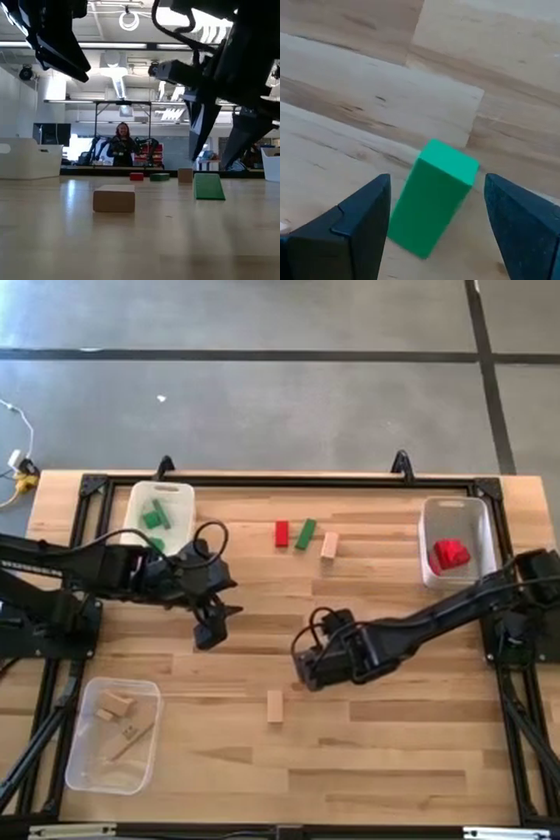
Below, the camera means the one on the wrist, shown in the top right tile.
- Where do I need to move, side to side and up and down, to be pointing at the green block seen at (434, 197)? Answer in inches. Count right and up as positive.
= (-0.1, -0.7)
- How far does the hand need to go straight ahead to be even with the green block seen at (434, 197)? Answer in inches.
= 0.6
